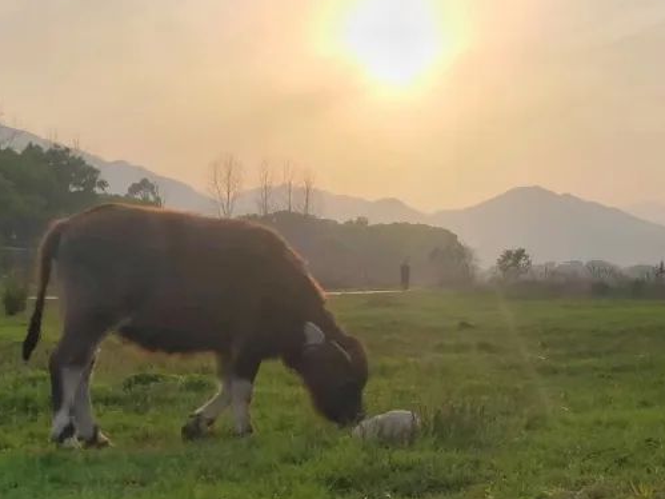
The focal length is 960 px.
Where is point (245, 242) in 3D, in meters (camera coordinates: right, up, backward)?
(-0.87, 0.08, -10.12)

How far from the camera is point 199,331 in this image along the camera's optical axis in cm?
978

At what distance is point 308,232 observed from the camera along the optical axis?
73.7 meters

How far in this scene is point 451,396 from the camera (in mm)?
11739

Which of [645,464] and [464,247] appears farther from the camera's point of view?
[464,247]

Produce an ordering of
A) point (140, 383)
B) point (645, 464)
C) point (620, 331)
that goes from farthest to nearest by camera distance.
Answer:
point (620, 331) → point (140, 383) → point (645, 464)

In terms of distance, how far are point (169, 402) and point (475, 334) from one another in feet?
40.2

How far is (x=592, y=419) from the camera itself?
10.4m

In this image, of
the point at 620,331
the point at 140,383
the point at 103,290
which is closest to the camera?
the point at 103,290

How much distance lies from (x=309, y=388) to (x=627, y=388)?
5630 millimetres

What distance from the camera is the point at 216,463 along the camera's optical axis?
311 inches

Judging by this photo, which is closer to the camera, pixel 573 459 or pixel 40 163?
pixel 573 459

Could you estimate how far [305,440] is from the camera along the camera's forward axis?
8.88 m

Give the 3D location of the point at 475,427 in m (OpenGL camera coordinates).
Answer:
(1.34, -1.67, -8.99)

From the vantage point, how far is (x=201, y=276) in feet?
32.0

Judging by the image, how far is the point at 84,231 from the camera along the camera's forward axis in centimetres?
948

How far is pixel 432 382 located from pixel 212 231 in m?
5.23

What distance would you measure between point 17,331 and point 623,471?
16.0 metres

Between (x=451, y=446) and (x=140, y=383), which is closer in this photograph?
(x=451, y=446)

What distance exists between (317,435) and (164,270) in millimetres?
2173

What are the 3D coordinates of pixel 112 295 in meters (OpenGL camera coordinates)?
(-2.03, -0.43, -9.36)

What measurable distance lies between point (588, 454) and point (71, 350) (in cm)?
476

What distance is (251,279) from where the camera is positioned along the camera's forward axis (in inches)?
394
